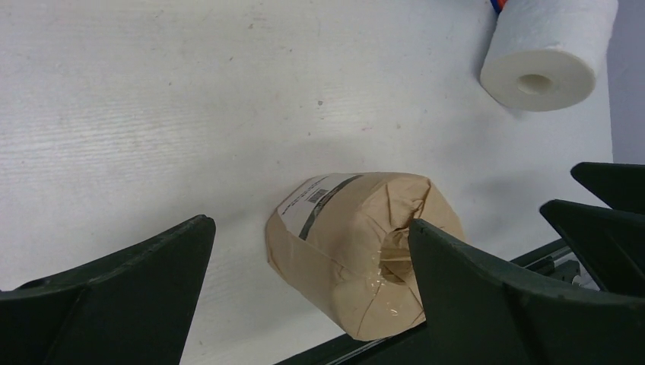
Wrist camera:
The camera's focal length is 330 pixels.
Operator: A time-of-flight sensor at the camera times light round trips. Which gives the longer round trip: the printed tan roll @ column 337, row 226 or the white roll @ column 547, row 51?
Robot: the white roll
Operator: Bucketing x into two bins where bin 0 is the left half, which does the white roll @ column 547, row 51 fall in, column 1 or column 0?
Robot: column 1
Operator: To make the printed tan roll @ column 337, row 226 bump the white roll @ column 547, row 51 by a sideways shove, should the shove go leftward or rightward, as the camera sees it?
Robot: rightward
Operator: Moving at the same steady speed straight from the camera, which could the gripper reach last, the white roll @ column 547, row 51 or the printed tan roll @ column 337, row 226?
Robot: the white roll
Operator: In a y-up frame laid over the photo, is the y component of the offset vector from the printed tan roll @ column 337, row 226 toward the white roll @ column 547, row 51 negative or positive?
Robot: positive
